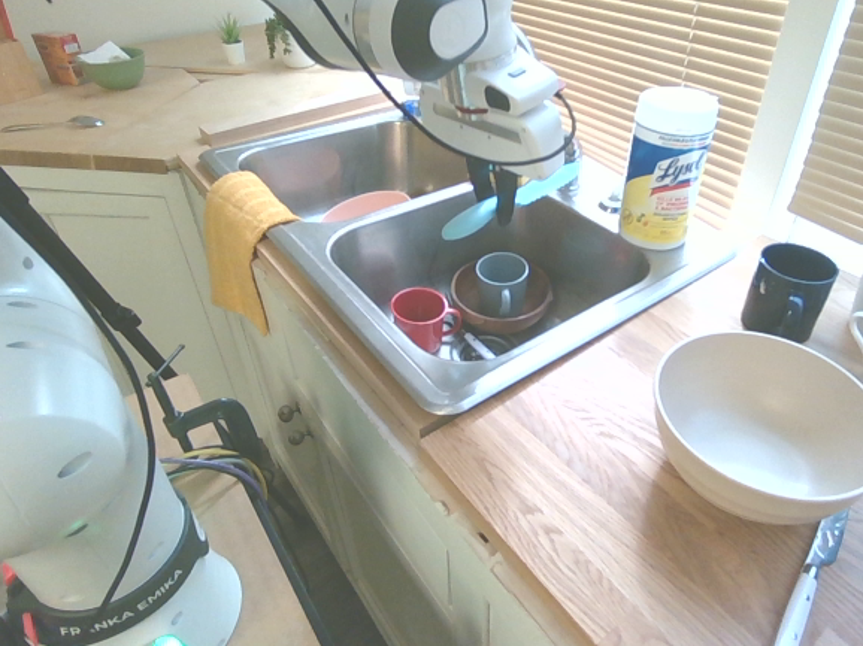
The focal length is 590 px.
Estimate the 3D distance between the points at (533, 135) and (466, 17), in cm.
12.9
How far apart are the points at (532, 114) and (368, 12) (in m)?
0.18
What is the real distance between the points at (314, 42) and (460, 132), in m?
0.19
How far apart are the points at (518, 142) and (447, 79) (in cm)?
9.5
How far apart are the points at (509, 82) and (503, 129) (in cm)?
6.4
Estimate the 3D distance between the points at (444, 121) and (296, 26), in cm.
20.0
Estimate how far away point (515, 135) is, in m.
0.60
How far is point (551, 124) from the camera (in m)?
0.58
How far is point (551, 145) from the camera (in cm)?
59.0
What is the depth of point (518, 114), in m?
0.57
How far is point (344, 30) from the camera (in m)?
0.50
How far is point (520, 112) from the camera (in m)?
0.57
